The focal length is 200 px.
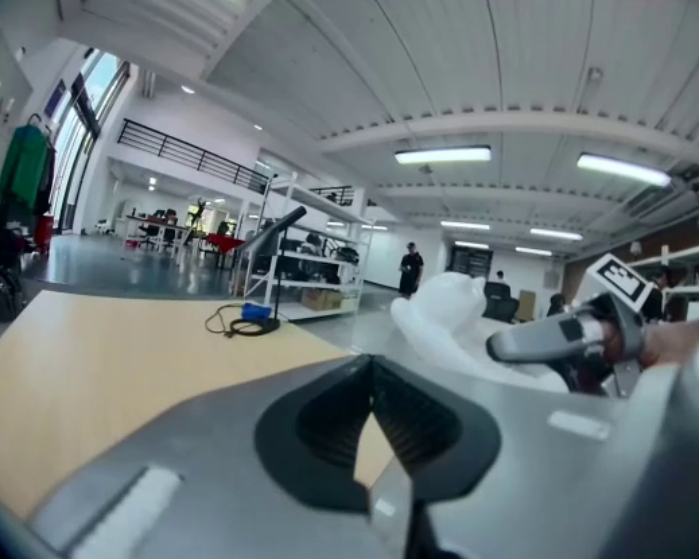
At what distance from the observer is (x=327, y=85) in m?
1.549

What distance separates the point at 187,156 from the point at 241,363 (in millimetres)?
7333

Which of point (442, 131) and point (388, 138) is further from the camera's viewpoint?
point (388, 138)

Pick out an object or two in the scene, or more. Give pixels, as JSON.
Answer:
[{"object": "dish", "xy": [458, 311]}]

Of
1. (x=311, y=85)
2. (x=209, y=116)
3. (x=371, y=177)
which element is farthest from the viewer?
(x=209, y=116)

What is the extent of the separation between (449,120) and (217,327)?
2463 millimetres

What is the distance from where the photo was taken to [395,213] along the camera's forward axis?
4803 millimetres

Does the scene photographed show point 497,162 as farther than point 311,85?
Yes

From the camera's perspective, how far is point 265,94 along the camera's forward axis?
176.2cm

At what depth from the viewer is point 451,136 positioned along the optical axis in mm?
1923

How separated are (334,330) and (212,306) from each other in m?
2.199

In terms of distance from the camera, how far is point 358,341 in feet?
8.763

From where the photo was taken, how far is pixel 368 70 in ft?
4.122

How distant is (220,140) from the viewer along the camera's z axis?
5.062 m

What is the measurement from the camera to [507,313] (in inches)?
66.07

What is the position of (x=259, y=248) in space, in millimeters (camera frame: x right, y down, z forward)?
(-311, -102, 669)

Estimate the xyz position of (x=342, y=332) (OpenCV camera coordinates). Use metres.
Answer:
(-0.100, 0.755, 2.901)

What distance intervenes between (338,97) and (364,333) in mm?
3080
